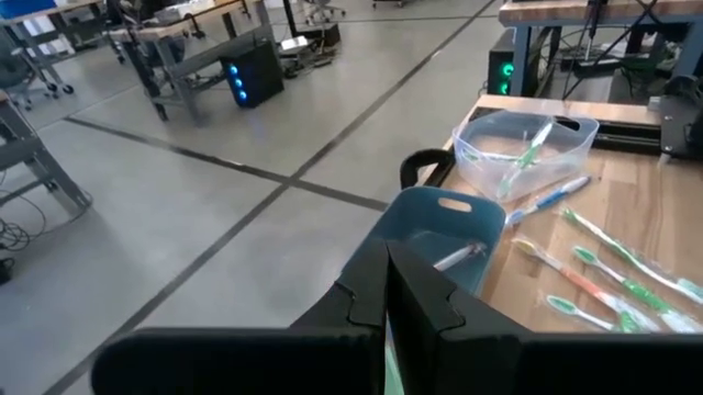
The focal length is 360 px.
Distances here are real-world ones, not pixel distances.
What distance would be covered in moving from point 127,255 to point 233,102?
2045 millimetres

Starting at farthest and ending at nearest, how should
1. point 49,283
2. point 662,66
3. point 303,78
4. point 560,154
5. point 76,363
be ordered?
point 303,78 > point 662,66 > point 49,283 > point 76,363 > point 560,154

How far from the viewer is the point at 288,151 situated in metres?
2.590

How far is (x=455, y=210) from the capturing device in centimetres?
49.2

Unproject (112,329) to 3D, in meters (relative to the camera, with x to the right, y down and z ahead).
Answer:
(-1.073, 0.576, 1.567)

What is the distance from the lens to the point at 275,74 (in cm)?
345.5

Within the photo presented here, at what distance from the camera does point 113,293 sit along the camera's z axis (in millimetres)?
1746

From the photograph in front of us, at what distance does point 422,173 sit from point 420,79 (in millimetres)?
2808

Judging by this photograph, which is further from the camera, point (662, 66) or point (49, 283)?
point (662, 66)

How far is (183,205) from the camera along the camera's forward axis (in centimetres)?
225.2

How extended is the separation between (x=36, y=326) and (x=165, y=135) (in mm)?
1948

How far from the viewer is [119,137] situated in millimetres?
3323

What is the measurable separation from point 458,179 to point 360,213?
1296mm

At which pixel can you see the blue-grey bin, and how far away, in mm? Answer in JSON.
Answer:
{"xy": [441, 224], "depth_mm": 512}

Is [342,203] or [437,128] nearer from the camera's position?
[342,203]

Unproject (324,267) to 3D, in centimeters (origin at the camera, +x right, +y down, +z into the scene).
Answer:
(-13.4, 30.9, 164.9)

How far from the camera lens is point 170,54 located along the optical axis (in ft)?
9.427

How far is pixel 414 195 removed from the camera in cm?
50.2
